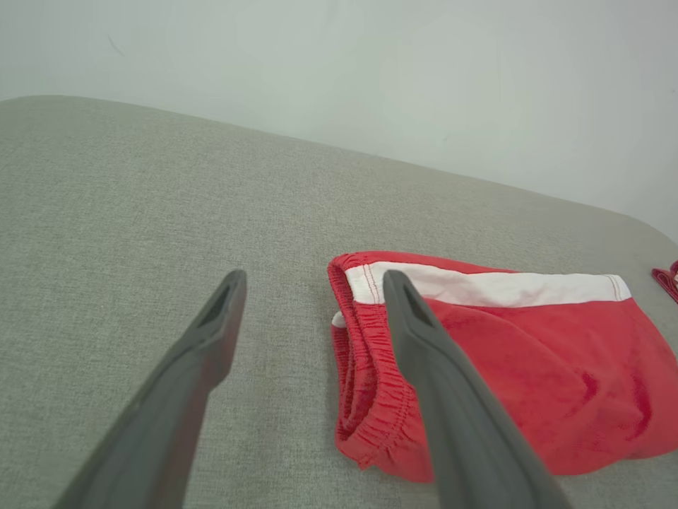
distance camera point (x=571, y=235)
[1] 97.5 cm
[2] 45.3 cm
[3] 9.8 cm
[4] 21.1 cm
2
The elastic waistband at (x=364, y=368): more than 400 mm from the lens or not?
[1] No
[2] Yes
1
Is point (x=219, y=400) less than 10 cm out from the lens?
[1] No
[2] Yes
1
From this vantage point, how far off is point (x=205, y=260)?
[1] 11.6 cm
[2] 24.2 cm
2
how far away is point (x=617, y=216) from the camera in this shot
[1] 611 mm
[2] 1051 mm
1
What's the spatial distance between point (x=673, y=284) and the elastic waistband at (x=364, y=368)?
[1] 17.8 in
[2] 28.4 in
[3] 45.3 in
1
